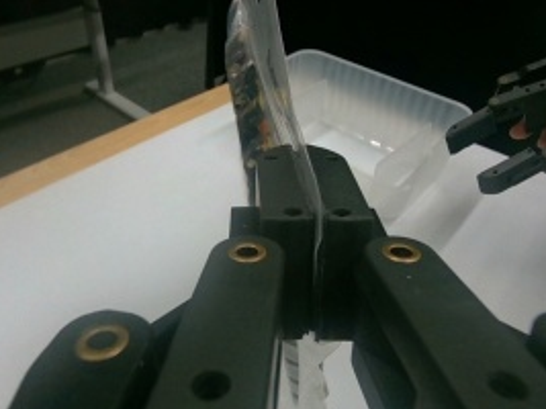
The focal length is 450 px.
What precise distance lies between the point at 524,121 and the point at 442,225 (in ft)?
0.511

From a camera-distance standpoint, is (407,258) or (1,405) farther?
(1,405)

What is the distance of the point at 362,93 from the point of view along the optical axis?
563mm

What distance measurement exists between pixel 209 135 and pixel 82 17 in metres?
1.463

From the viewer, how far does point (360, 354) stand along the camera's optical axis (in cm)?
8.5

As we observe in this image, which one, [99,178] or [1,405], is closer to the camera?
[1,405]

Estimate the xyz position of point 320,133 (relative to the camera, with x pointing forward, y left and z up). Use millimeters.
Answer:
(602, -63, 96)

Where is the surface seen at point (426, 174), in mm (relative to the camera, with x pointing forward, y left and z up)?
(463, -159, 31)

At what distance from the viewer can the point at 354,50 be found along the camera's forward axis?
100.5 centimetres

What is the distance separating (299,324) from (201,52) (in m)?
2.555

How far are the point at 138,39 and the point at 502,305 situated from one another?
253.9cm

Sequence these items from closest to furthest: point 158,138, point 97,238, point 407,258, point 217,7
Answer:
1. point 407,258
2. point 97,238
3. point 158,138
4. point 217,7

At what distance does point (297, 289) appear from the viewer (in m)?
0.090

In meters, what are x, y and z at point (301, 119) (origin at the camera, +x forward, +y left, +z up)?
(0.597, -0.038, 0.115)

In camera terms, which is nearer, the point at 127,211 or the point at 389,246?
the point at 389,246

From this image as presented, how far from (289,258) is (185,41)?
269.8 cm

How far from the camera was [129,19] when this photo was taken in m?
2.375

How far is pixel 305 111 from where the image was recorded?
1.950 ft

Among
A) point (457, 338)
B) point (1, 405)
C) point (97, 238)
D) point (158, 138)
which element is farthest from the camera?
point (158, 138)

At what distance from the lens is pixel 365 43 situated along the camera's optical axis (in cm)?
97.0

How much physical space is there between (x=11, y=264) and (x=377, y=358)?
1.325ft

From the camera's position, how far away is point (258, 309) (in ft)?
0.211

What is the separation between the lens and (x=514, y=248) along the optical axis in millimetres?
460
